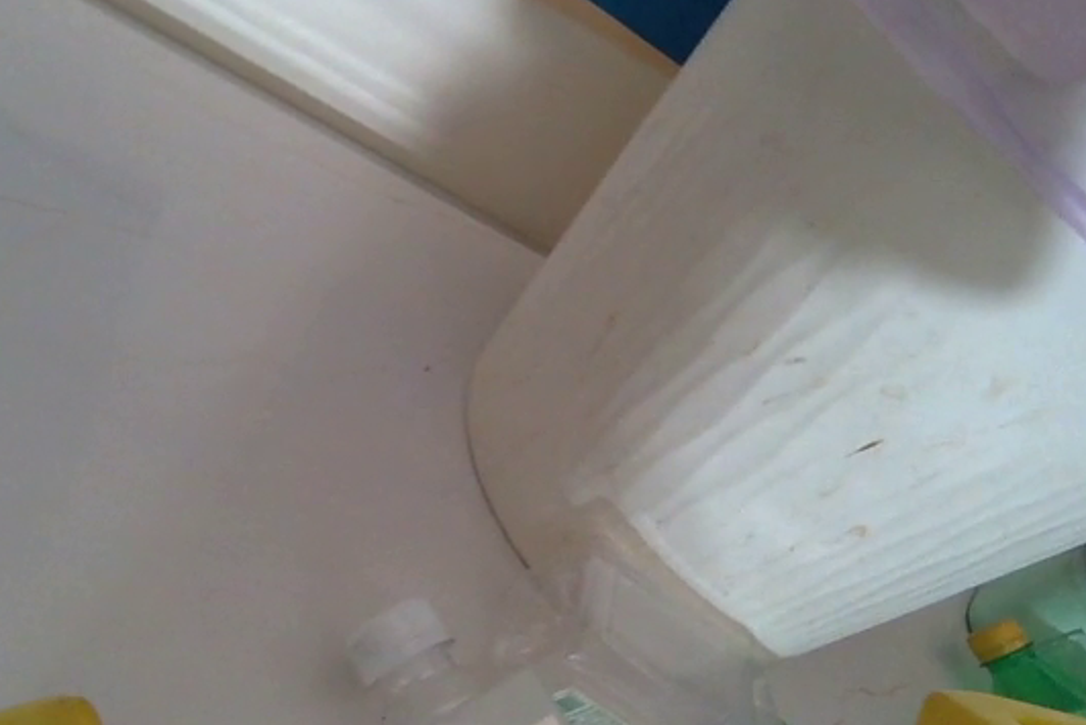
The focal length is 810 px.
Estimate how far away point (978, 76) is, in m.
0.181
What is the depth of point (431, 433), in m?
0.364
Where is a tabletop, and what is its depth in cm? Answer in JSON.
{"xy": [105, 399], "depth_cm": 28.4}
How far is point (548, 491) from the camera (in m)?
0.329
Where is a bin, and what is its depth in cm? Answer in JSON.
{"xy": [819, 419], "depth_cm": 24.5}
